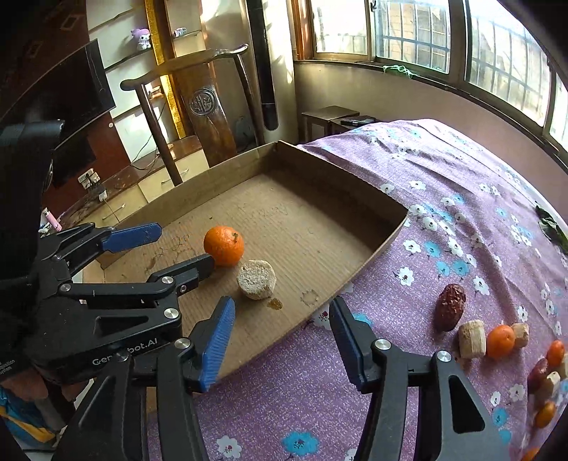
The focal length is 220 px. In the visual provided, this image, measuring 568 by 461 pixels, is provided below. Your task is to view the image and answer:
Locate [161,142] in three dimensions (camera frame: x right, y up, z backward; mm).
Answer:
(-374, 320, -555)

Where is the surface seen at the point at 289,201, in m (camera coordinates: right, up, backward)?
(0.010, 0.051, -0.251)

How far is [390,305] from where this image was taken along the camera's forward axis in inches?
6.66

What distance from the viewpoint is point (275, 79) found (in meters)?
1.358

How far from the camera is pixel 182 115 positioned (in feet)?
4.882

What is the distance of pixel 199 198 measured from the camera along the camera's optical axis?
0.249 m

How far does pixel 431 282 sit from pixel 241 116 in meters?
2.012

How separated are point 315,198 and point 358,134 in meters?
0.218

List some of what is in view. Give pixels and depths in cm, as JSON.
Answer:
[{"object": "purple flowered bedspread", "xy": [443, 170], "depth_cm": 29.6}, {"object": "dark red date", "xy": [451, 306], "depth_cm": 13.6}]

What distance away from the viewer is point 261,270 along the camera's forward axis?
0.168 m

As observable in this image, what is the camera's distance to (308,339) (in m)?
0.159

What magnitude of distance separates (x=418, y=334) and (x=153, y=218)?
0.968 ft

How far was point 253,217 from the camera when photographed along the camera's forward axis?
0.237 m

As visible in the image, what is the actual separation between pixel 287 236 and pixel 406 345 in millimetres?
153

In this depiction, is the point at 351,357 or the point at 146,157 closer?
the point at 351,357

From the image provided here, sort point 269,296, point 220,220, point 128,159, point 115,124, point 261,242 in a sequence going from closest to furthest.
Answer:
point 269,296 → point 261,242 → point 220,220 → point 115,124 → point 128,159

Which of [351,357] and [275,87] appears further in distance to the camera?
[275,87]

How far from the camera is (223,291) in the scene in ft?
0.600
